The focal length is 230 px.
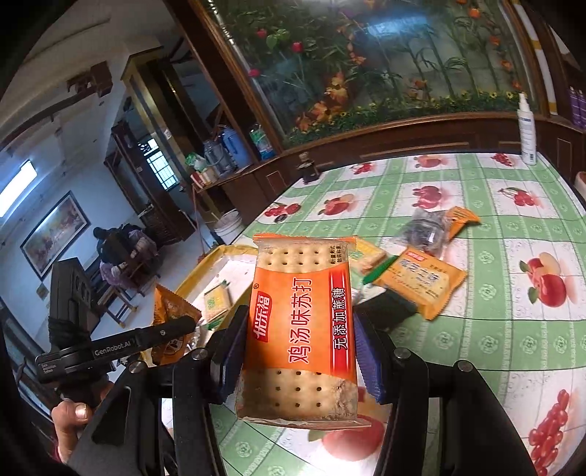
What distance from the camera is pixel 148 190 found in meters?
3.087

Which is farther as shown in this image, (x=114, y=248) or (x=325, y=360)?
(x=114, y=248)

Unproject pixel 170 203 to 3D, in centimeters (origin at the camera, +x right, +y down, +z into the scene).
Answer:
(-223.9, -85.5, 342.1)

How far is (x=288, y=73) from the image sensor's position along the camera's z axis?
1.106 m

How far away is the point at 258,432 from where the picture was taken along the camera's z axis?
0.617 ft

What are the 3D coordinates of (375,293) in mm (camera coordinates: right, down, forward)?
(99, 53, 275)

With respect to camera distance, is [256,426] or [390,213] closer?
[256,426]

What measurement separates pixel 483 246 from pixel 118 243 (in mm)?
3432

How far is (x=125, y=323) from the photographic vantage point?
2287mm

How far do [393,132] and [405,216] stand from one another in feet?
3.153

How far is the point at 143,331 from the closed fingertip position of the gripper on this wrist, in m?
0.140

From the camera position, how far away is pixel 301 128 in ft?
4.489

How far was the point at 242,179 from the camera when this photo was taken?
1.632 meters

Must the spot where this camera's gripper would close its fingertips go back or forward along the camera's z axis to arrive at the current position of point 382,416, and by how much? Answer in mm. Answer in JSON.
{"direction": "forward", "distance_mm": 29}

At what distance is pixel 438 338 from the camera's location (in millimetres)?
191

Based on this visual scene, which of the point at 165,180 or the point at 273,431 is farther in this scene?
the point at 165,180

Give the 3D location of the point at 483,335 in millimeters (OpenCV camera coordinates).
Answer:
(191, 86, 163)

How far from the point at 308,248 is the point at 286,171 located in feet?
5.161

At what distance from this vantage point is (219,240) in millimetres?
2635

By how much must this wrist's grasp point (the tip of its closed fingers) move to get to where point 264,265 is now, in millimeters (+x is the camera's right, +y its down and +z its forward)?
(-21, -29, 1)

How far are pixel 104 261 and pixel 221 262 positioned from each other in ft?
10.704

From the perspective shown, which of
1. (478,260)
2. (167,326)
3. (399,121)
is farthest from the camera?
(399,121)

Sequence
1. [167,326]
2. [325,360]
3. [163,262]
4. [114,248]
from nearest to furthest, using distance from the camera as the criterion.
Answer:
[325,360] → [167,326] → [114,248] → [163,262]

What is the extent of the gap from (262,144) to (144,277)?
276.9 centimetres

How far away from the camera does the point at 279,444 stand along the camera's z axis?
6.67 inches

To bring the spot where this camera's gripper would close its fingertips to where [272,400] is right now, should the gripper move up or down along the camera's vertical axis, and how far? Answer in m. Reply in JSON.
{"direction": "down", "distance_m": 0.029}

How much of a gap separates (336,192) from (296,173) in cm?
109.6
